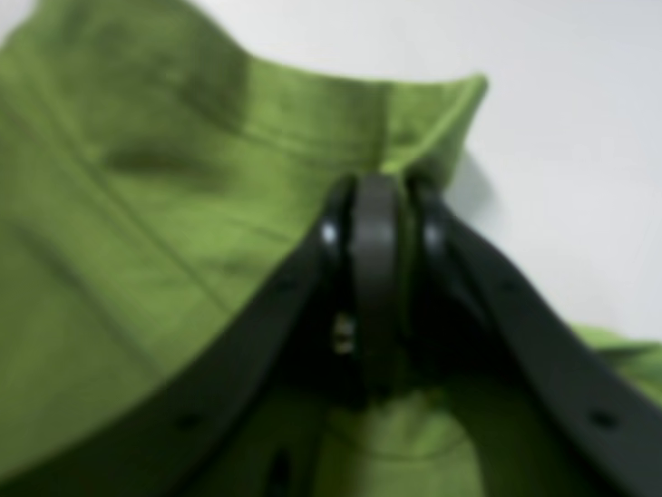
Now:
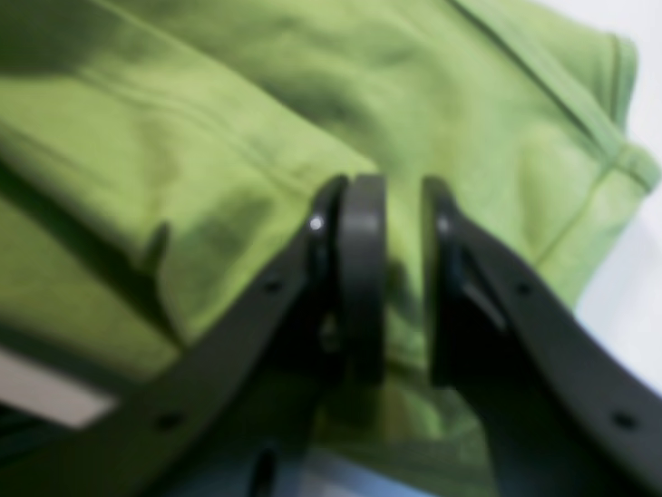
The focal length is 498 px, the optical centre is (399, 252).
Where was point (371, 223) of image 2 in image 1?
moved
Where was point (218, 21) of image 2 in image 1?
out of view
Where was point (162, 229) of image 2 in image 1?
moved
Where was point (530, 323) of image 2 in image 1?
on the gripper
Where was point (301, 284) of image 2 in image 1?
on the gripper
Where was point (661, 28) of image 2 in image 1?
out of view
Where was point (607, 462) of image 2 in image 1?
on the gripper
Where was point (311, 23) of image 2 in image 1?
out of view
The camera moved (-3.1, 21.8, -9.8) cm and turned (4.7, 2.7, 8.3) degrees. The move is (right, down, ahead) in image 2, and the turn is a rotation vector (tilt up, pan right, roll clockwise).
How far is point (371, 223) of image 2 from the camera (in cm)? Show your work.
Match in image 1: it moved, so can't triangulate
Depth ~ 9.4 cm
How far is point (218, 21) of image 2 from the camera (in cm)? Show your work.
Match in image 1: out of view, so can't triangulate
Depth ~ 12.9 cm
